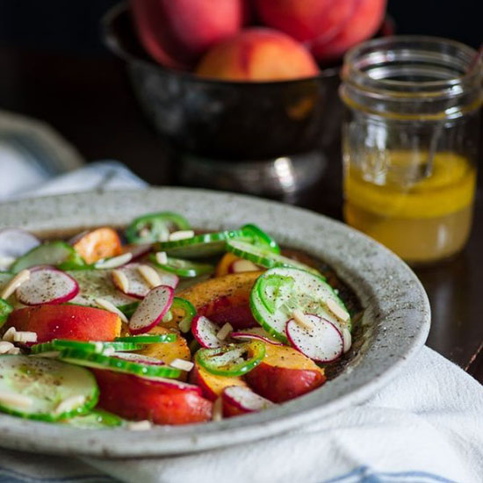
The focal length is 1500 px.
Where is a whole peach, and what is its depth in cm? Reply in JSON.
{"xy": [258, 58], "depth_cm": 78.3}
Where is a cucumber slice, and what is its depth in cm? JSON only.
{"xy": [118, 364], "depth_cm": 55.2}
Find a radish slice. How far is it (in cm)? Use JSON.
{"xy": [140, 283], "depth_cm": 64.0}
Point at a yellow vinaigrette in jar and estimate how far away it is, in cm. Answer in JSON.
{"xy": [413, 202], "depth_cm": 72.2}
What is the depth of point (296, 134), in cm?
80.4
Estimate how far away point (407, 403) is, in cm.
59.2
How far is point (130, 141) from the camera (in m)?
0.926
